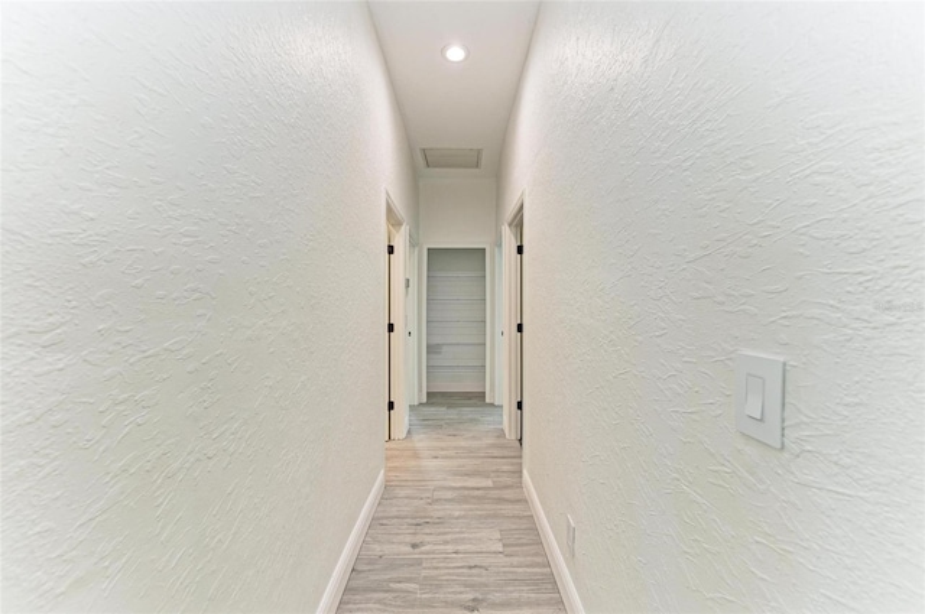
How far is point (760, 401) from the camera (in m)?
0.570
